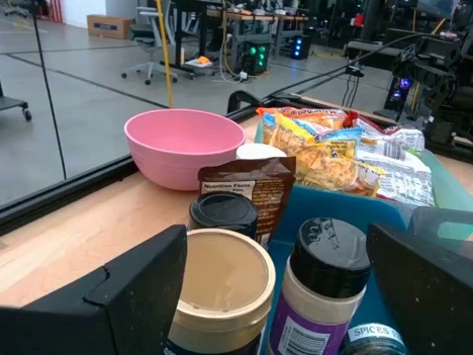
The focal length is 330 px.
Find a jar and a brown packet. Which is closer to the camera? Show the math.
Jar: pixel (327, 265), depth ≈ 16.7 cm
Brown packet: pixel (260, 178), depth ≈ 24.9 cm
Depths: 16.7 < 24.9
Closer to the camera: jar
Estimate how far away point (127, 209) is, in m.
0.37
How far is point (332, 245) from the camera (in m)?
0.18
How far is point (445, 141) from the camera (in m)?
0.66
